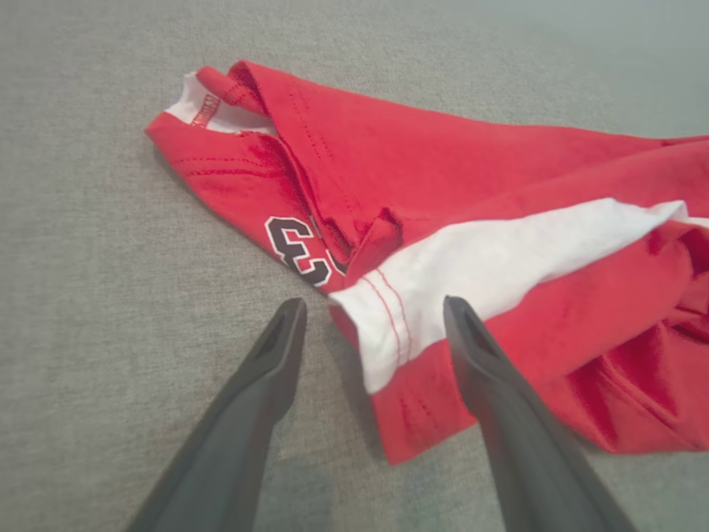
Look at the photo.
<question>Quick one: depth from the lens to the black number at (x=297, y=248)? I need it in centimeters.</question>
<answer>13.4</answer>
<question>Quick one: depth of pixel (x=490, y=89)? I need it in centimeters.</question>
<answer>24.0</answer>
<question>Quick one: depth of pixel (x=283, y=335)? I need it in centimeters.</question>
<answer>9.0</answer>
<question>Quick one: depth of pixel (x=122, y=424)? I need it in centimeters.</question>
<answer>10.4</answer>
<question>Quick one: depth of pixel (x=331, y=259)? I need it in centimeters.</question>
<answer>13.5</answer>
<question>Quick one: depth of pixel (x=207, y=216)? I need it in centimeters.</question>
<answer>14.1</answer>
